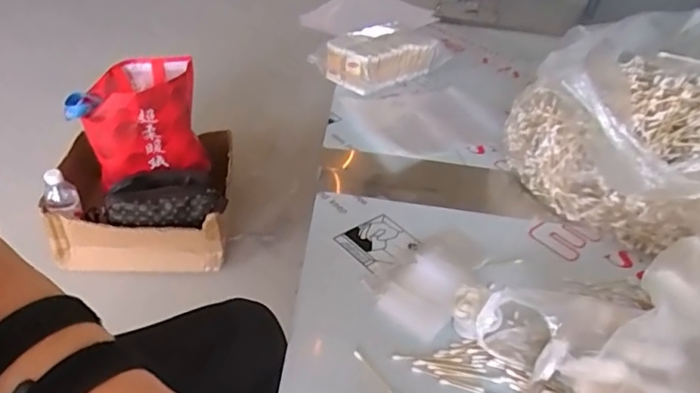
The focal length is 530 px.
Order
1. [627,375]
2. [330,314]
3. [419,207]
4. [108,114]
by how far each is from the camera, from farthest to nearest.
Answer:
[108,114]
[419,207]
[330,314]
[627,375]

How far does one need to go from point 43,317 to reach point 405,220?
1.672 ft

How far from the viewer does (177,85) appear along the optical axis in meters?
1.172

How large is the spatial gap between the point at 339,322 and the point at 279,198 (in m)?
0.897

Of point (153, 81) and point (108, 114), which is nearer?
point (108, 114)

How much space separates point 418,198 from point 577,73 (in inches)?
10.51

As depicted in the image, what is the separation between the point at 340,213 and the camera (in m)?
0.722

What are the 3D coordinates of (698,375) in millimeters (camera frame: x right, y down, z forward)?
(303, 157, 481)

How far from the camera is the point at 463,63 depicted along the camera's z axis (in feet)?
4.091

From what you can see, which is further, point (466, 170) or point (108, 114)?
point (108, 114)

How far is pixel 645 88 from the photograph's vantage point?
0.772 metres

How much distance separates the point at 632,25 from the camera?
87.9 centimetres

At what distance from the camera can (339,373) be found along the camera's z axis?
20.55 inches

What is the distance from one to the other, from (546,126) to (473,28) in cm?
64.5

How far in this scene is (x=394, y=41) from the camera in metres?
1.027

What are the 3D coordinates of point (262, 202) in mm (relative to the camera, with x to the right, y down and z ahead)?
(-240, 16, 1455)

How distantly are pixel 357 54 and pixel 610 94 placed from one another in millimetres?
415

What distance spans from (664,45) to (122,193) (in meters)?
1.031

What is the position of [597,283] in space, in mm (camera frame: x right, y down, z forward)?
(298, 105, 662)

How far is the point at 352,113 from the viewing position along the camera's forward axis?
94.2 cm

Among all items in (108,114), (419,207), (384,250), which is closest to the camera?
(384,250)

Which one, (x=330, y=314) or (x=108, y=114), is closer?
(x=330, y=314)

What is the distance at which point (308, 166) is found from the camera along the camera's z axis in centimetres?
143.3
